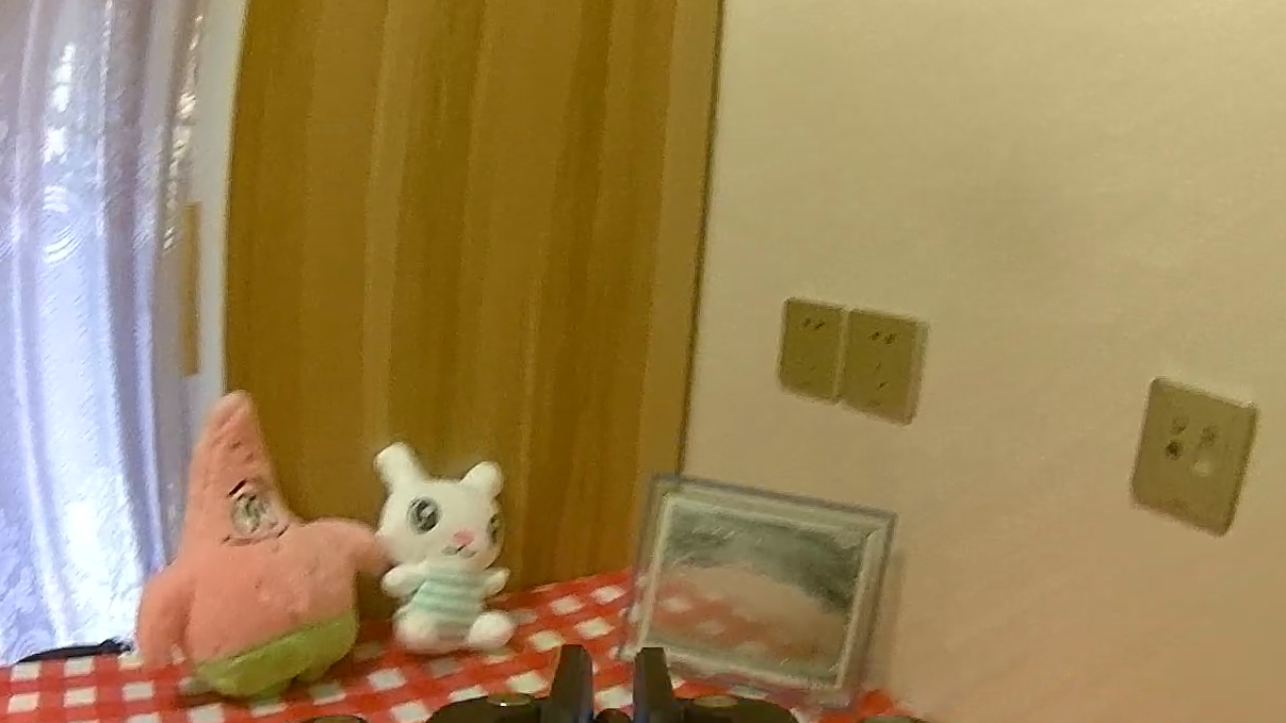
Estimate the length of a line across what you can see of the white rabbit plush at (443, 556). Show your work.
True size ≈ 15.2 cm
Opposite edges: (437, 479), (451, 650)
Size in pixels = √((451 − 437)² + (650 − 479)²) = 172 px
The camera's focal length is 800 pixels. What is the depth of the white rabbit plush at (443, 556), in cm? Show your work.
Depth = focal length × true size ÷ size in pixels = 800 × 15.2 ÷ 172 = 70.7 cm
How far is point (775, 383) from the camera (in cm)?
78.4
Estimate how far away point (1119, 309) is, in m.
0.473
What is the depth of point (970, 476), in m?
0.599
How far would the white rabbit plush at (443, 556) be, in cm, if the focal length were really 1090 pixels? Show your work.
Depth = focal length × true size ÷ size in pixels = 1090 × 15.2 ÷ 172 = 96.3 cm
